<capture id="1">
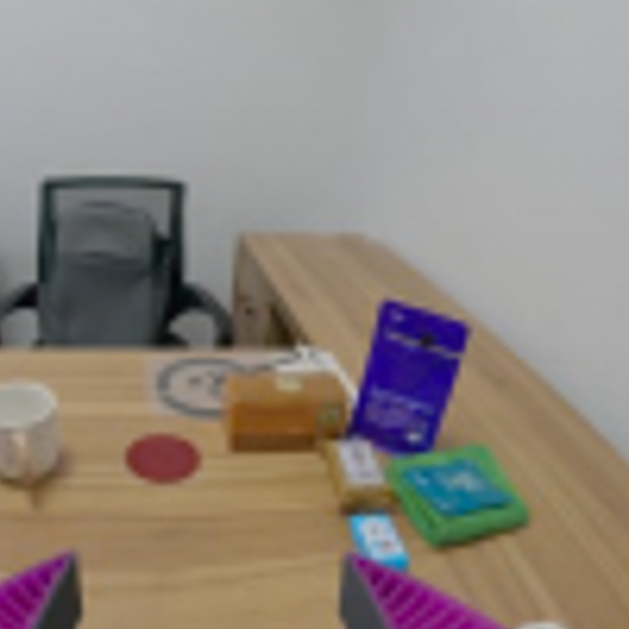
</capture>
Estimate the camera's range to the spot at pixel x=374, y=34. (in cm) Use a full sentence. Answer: The camera is separated from the spot at pixel x=374, y=34 by 172.3 cm.
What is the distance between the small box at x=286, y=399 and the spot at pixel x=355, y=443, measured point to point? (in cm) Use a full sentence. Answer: The spot at pixel x=355, y=443 lies at a distance from the small box at x=286, y=399 of about 10.4 cm.
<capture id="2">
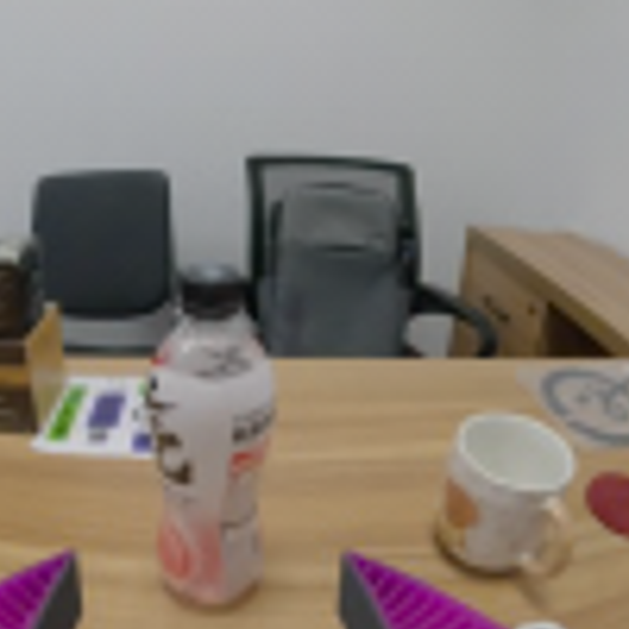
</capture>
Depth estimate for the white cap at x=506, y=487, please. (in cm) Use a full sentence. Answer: Measured from the camera, the white cap at x=506, y=487 is 31.7 cm away.
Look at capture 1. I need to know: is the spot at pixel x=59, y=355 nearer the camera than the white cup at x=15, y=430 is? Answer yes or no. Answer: No.
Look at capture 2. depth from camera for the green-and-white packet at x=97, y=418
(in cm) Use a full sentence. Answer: The range from the camera to the green-and-white packet at x=97, y=418 is 48.9 cm.
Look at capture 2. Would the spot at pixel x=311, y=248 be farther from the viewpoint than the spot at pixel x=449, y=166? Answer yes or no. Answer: No.
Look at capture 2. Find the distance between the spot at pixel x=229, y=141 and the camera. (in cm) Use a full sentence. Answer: The camera sees the spot at pixel x=229, y=141 at a depth of 157.5 cm.
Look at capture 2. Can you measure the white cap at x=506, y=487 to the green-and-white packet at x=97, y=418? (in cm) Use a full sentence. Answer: The distance of the white cap at x=506, y=487 from the green-and-white packet at x=97, y=418 is about 37.0 cm.
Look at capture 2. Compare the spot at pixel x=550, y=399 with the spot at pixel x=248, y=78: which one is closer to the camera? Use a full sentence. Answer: Between the spot at pixel x=550, y=399 and the spot at pixel x=248, y=78, the one that comes first in depth is the spot at pixel x=550, y=399.
